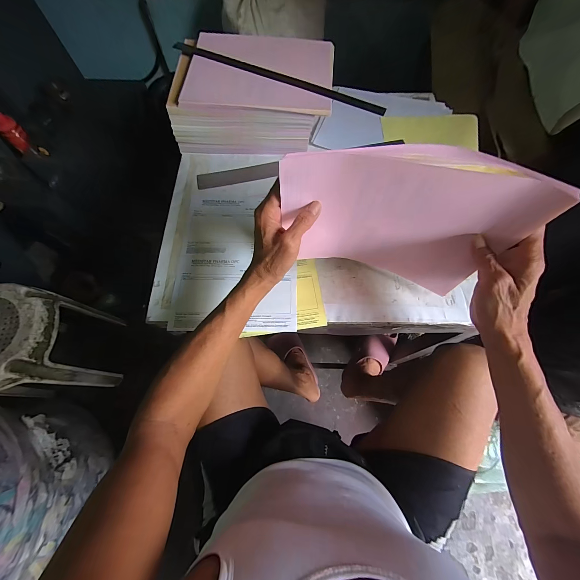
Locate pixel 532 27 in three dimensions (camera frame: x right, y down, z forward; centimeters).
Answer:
(78.4, -84.9, 83.5)

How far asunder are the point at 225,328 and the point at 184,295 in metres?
0.161

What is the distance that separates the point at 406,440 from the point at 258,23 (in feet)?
4.321

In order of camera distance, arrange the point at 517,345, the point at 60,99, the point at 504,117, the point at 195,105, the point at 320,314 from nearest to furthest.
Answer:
the point at 517,345, the point at 320,314, the point at 195,105, the point at 504,117, the point at 60,99

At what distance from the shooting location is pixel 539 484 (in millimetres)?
283

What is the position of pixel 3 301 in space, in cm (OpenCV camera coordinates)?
(-89.0, 3.7, 80.3)

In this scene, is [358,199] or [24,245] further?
[24,245]

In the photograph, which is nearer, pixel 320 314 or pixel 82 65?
pixel 320 314

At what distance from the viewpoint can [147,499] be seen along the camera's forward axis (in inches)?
8.78

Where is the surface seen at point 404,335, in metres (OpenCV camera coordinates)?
(0.375, 0.150, 0.847)

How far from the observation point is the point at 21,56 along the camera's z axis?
94.6 centimetres

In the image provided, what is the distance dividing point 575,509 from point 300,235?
398mm

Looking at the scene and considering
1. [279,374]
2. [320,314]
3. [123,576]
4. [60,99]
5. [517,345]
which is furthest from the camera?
[60,99]

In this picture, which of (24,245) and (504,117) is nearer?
(504,117)

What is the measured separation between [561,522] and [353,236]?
15.09 inches

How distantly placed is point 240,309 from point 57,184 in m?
1.273

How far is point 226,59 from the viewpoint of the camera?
515 millimetres

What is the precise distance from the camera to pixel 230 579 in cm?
17.9

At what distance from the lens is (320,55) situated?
53.3 centimetres

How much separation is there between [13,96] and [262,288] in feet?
4.389

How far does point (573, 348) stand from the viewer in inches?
22.20

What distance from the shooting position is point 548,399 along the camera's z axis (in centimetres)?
28.1

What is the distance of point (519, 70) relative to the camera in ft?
2.536
